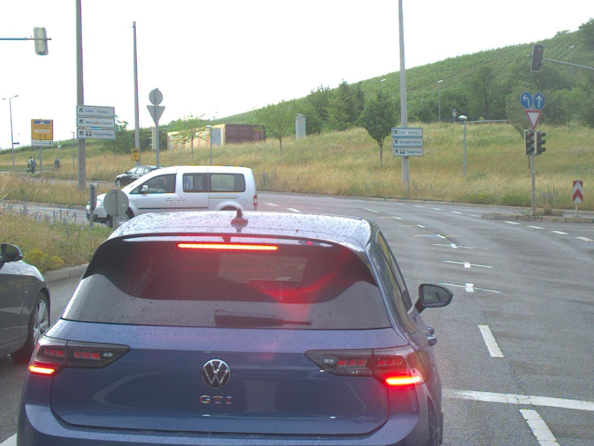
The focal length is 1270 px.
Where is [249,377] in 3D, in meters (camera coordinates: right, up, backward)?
(-0.18, -0.56, -4.70)

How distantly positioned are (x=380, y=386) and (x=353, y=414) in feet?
0.49

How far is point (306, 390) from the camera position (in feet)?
15.5

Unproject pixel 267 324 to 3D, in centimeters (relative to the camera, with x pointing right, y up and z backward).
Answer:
(-11, -39, -485)

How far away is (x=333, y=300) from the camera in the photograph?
4867mm

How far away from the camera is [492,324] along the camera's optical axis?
51.6ft

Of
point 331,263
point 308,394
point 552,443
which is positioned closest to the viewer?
point 308,394

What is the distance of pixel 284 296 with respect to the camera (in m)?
4.93

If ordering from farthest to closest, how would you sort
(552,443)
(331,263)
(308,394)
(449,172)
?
(449,172) → (552,443) → (331,263) → (308,394)

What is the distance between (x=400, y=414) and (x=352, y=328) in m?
0.37

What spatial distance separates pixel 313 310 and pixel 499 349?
8.86 meters

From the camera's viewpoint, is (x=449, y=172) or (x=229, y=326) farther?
(x=449, y=172)

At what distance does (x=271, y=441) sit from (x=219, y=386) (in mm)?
278

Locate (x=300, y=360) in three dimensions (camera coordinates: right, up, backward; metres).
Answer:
(0.01, -0.50, -4.69)

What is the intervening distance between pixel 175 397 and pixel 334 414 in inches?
23.2

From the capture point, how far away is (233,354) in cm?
471

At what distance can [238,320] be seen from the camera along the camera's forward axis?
4812 mm

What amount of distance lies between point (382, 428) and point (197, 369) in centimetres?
72

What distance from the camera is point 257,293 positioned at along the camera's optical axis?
483 centimetres

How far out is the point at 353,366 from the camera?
15.4 feet

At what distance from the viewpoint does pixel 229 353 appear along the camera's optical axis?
471 centimetres

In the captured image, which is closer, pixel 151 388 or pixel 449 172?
pixel 151 388

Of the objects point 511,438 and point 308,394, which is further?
point 511,438
